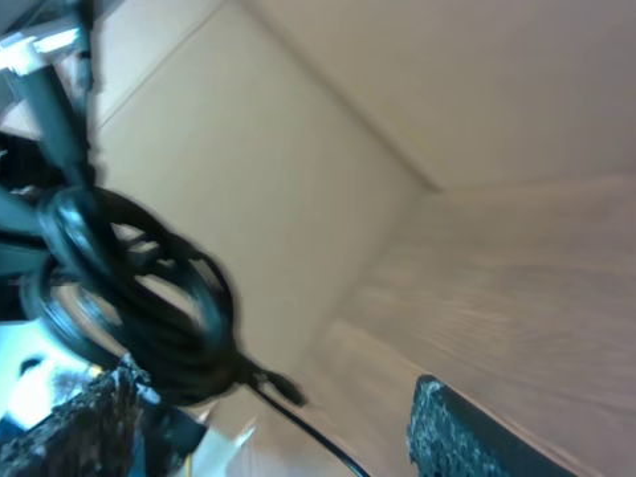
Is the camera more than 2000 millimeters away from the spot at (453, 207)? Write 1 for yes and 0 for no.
0
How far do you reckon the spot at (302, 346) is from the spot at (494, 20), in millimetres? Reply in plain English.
My estimate is 753 millimeters.
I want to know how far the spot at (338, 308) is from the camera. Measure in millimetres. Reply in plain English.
Depth: 1049 millimeters.
